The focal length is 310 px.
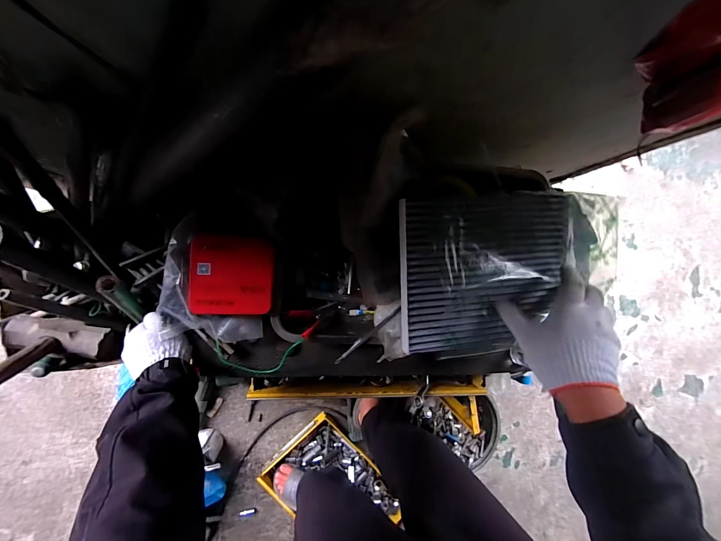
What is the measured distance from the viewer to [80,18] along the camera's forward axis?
0.794 ft

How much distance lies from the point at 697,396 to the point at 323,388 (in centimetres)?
188.9

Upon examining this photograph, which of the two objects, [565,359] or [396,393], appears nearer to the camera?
[565,359]

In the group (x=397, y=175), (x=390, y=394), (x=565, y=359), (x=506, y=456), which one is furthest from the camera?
(x=506, y=456)

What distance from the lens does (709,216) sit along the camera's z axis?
157.5 centimetres

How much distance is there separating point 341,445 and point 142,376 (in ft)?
3.211

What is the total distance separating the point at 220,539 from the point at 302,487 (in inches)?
25.51

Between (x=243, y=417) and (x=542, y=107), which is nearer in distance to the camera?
(x=542, y=107)

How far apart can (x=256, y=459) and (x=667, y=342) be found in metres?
1.886

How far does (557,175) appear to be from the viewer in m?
0.799

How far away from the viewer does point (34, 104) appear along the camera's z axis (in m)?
0.318

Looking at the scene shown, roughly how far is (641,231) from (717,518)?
1393 millimetres

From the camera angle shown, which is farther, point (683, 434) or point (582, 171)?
point (683, 434)

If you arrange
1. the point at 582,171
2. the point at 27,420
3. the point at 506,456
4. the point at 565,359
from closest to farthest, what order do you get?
the point at 565,359, the point at 582,171, the point at 27,420, the point at 506,456

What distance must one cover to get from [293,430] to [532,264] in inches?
43.00

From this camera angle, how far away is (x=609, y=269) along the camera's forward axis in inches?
16.62

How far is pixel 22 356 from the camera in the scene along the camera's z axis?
0.539 metres

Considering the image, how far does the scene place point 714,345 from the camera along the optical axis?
149.3 cm

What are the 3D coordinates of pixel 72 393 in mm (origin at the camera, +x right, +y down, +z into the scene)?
(-975, 417, 1055)

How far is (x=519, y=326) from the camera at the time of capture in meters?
0.377

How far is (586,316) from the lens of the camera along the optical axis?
0.353 meters

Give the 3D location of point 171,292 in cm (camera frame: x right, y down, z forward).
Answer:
(-25.5, 3.0, 42.1)

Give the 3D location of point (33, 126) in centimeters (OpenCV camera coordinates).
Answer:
(-35.7, -15.7, 33.9)
